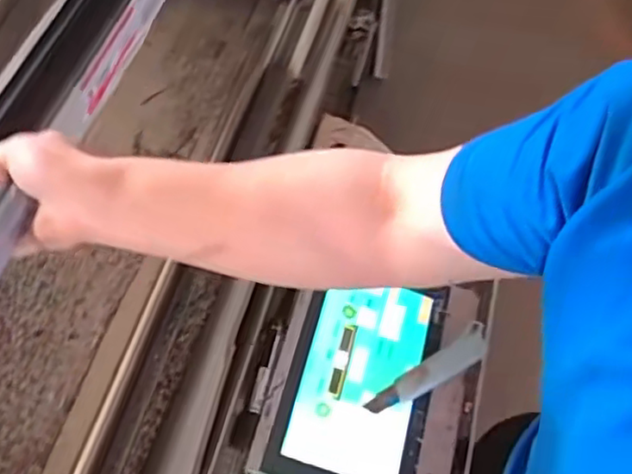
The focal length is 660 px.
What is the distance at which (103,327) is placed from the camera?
117.7cm

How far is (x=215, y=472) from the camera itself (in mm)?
666

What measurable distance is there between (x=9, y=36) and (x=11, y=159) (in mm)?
943

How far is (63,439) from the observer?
1.085 metres

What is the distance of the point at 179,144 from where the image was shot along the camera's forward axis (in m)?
1.392

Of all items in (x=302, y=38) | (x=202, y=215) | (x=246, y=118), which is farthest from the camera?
(x=302, y=38)

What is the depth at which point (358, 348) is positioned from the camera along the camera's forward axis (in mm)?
757

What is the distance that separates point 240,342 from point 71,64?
1.808 ft

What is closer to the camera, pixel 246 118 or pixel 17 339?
pixel 17 339

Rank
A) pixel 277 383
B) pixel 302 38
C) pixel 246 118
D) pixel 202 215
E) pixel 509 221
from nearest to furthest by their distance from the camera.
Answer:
1. pixel 509 221
2. pixel 202 215
3. pixel 277 383
4. pixel 246 118
5. pixel 302 38

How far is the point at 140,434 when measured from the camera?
3.464ft

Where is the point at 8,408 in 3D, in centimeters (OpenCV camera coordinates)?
(-51.4, 28.6, 112.1)

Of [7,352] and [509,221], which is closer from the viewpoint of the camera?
[509,221]

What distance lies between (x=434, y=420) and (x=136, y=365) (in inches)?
22.25

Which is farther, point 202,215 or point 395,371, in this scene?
point 395,371

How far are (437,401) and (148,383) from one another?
538mm

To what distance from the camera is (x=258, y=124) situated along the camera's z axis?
1.399 metres

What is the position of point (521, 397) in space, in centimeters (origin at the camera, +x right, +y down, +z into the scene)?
(26.6, 20.8, 86.4)

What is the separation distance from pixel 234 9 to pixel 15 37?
45.3 centimetres

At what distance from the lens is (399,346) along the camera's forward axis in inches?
30.10

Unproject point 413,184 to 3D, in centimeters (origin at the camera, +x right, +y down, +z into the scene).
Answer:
(6.7, -3.6, 45.3)

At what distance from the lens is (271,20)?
151.9 centimetres
